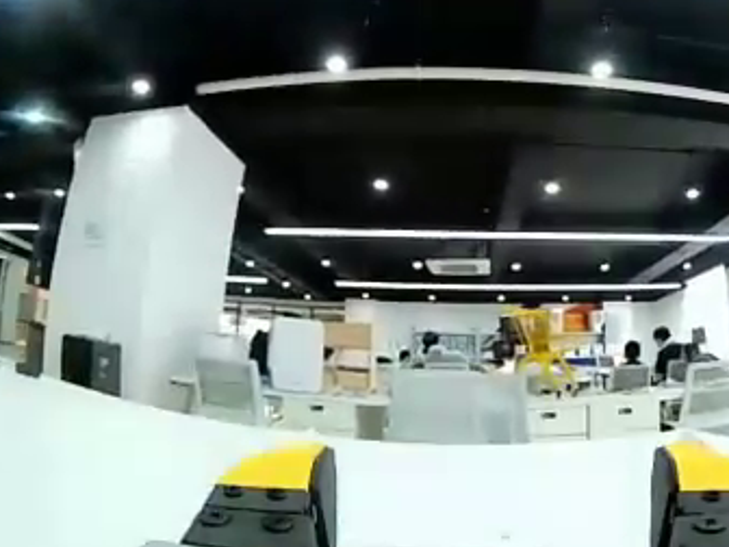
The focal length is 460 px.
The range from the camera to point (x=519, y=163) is 397.5 centimetres.
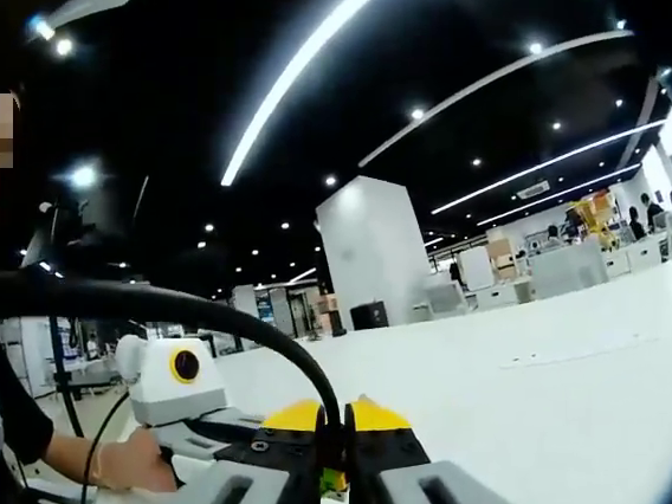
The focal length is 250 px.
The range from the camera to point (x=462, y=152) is 349.1 centimetres.
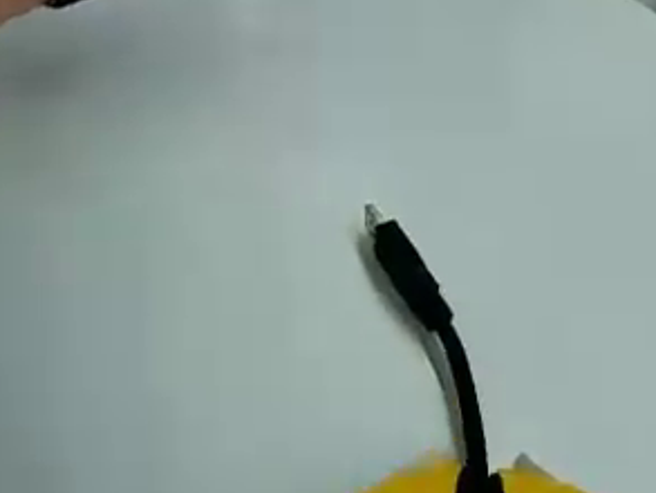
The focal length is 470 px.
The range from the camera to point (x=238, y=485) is 11.7 centimetres.
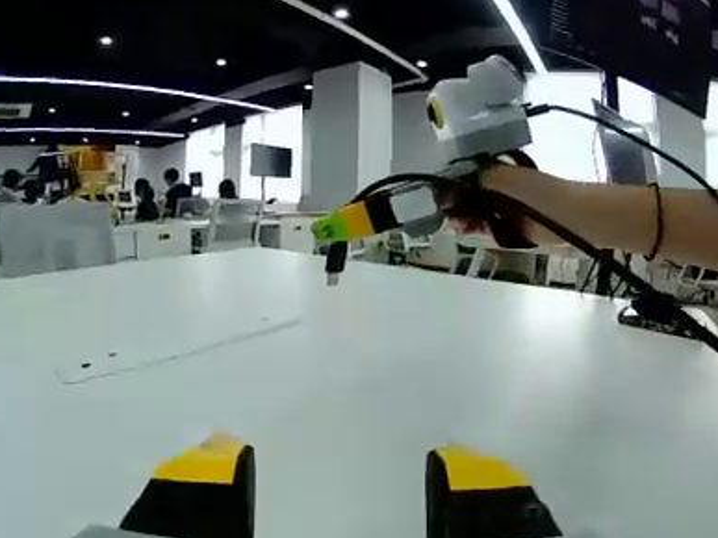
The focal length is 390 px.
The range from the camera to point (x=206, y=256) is 102.4 centimetres.
